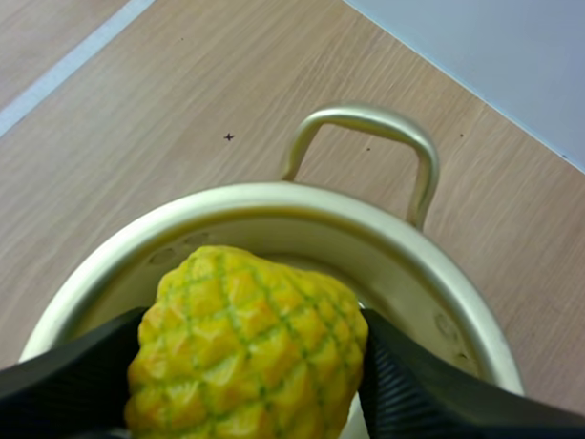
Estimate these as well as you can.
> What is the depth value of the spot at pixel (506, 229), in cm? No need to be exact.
20cm
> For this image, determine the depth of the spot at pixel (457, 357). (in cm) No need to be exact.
13cm
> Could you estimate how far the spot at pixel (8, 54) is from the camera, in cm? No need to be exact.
22cm
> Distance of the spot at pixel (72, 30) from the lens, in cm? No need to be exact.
23cm
